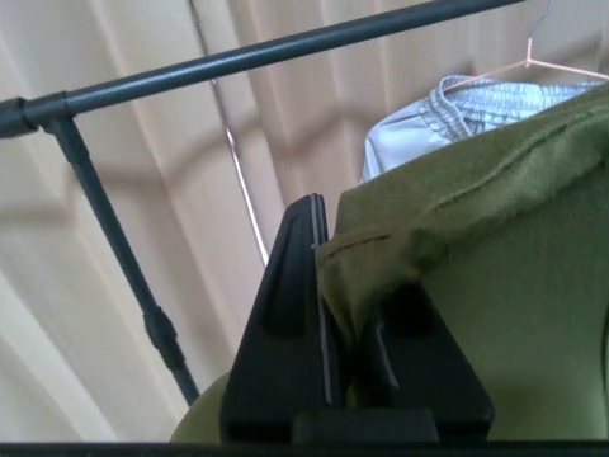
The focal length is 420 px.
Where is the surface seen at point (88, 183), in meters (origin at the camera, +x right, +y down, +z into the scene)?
(-0.229, -0.048, 0.441)

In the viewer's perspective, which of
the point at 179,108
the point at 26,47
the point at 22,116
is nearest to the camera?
the point at 22,116

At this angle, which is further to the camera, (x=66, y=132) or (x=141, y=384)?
(x=141, y=384)

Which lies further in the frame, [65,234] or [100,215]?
[65,234]

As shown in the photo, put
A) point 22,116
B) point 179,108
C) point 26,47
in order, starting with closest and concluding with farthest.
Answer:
point 22,116
point 26,47
point 179,108

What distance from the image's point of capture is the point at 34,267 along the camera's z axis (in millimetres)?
670

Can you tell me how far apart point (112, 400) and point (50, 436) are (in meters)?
0.206

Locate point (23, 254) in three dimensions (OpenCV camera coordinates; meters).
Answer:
(-0.444, 0.041, 0.654)

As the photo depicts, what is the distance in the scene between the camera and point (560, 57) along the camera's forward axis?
708 millimetres

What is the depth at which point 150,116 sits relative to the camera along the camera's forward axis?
629 mm

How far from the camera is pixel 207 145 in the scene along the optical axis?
62.9cm

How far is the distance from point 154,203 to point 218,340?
0.355m

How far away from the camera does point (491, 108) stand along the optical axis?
0.553 m

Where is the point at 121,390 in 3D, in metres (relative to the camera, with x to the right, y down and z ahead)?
(-0.380, 0.335, 0.859)

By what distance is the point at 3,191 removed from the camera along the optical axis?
23.94 inches

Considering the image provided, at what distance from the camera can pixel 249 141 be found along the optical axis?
612 mm

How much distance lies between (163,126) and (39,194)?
21.9cm

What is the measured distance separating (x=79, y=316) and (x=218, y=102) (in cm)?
47.0

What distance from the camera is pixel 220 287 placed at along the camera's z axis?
2.646 ft

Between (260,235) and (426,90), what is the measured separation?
365 mm

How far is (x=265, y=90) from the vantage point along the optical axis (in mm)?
662

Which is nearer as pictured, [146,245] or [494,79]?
[494,79]

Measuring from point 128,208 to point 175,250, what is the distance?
12.3 centimetres
